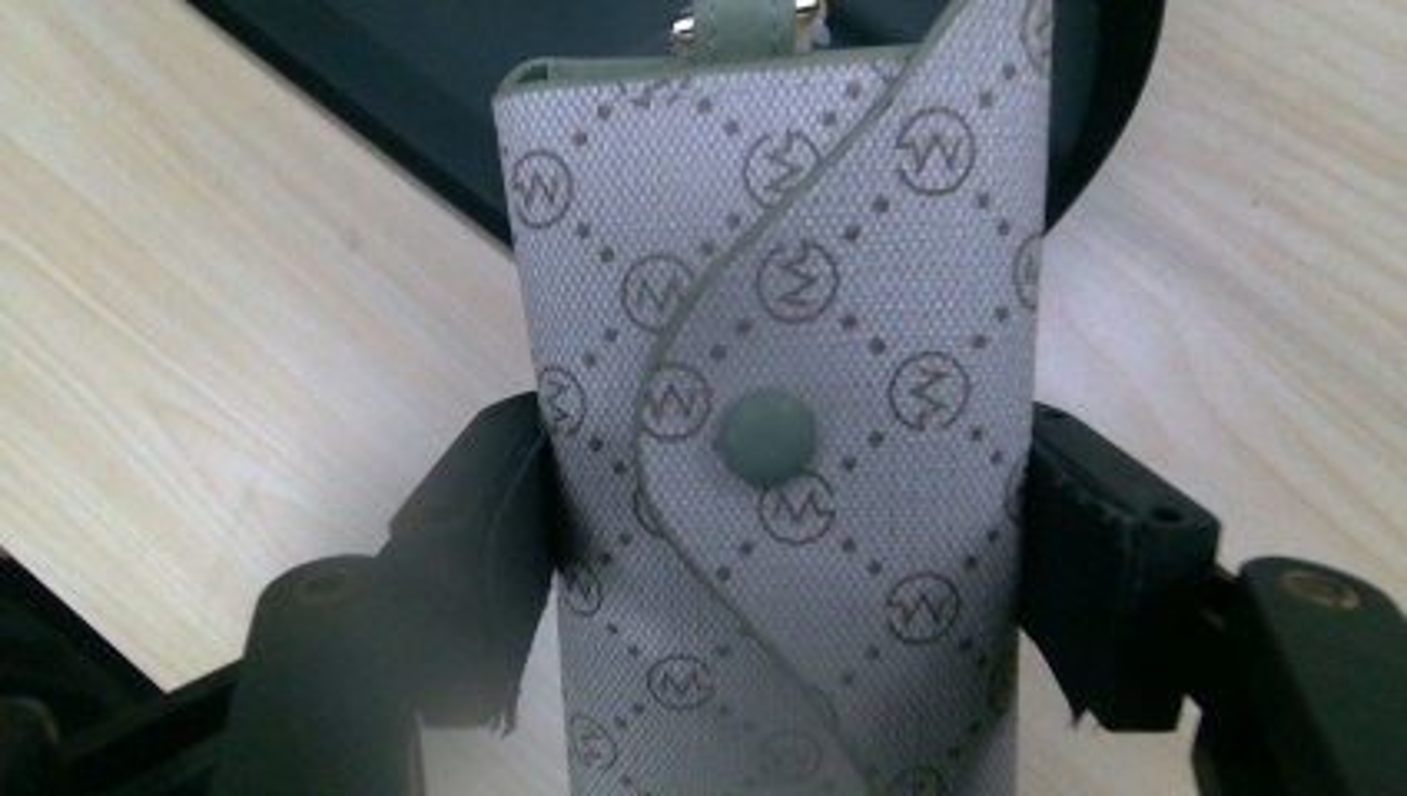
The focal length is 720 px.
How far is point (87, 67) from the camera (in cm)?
20.8
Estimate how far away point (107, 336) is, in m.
0.215
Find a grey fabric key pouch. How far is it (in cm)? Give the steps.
Location: (798, 432)
Endpoints: (539, 398), (1030, 398)
Span in pixels = 1030 − 539 = 491 px
True span ≈ 5.5 cm
Distance from the camera = focal length × true span ÷ span in pixels = 720 × 5.5 ÷ 491 = 8.1 cm
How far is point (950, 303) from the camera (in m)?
0.072
